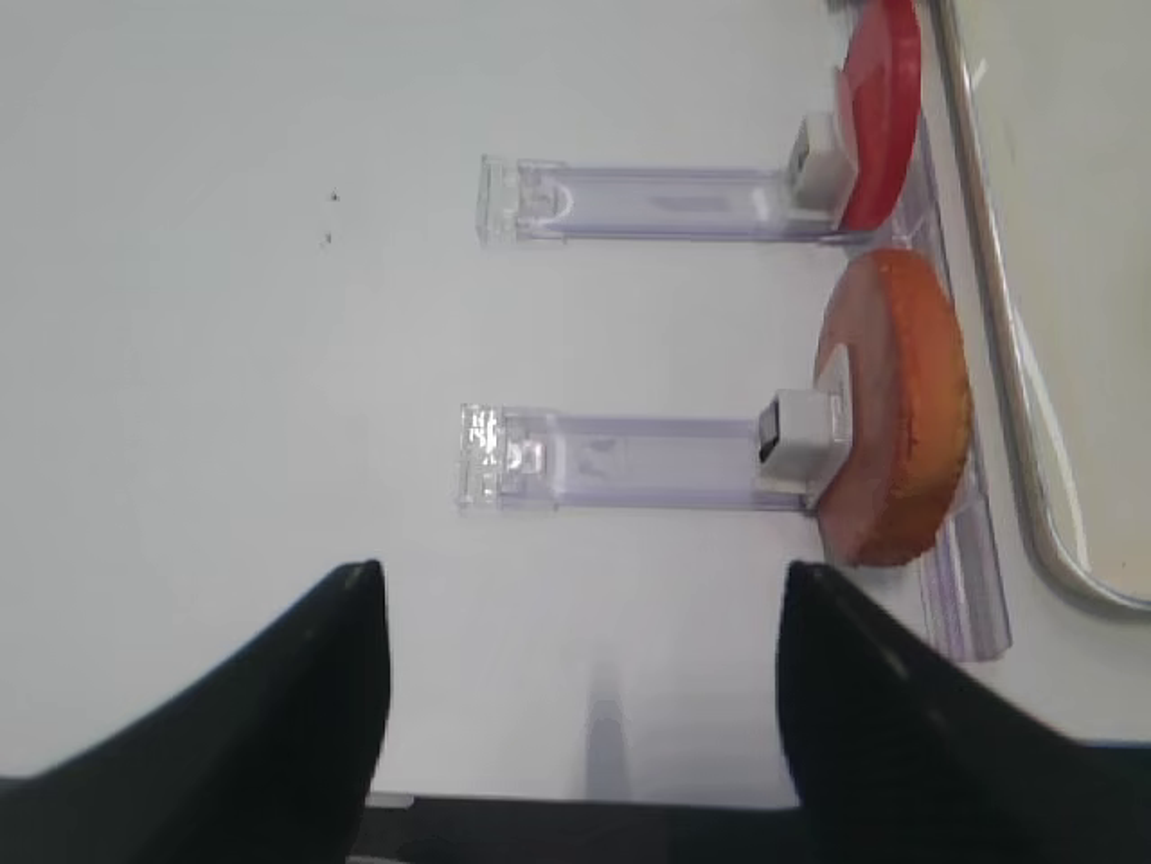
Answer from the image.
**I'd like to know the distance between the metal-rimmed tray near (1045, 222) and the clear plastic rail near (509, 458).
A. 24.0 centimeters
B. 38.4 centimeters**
A.

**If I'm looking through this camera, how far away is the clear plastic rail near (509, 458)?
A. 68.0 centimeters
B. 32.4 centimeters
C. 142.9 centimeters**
B.

